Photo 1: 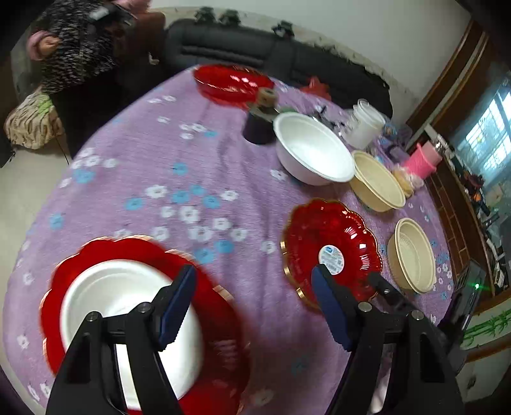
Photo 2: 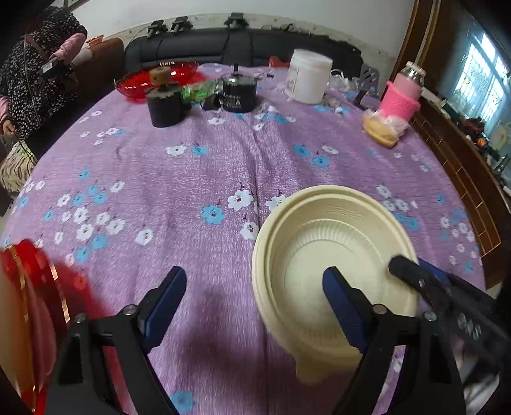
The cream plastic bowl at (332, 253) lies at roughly 17.2 centimetres from the camera.
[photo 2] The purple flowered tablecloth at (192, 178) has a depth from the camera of 20.6 centimetres.
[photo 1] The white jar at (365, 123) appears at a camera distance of 37.3 centimetres.
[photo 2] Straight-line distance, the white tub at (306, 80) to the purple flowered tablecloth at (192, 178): 29.3 centimetres.
